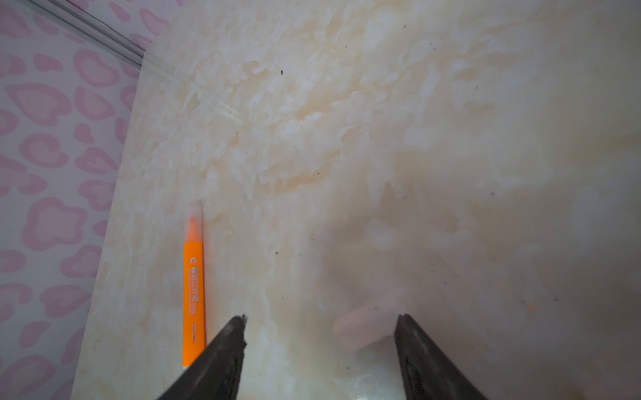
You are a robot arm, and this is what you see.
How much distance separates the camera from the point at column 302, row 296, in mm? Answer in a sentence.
That's 141 mm.

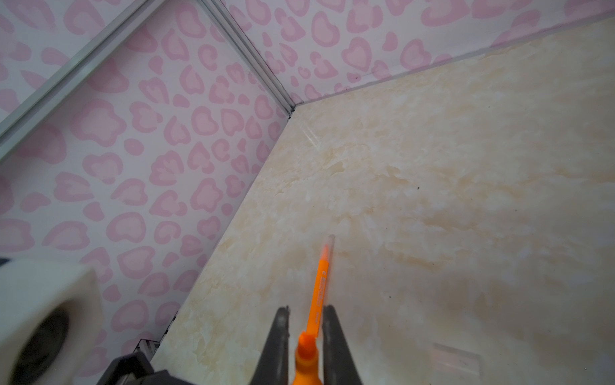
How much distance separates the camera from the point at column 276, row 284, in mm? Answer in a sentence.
That's 379 mm.

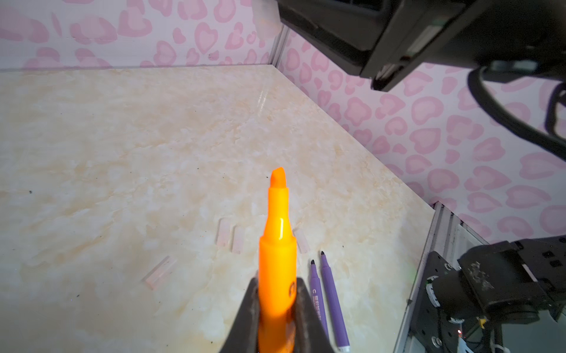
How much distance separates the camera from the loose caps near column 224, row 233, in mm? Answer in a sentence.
That's 301 mm.

